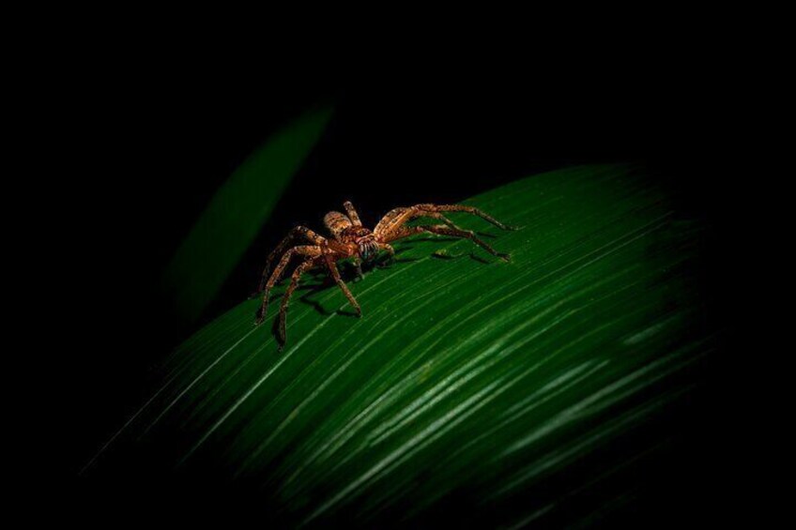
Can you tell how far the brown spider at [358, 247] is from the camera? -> Roughly 16.9 centimeters.
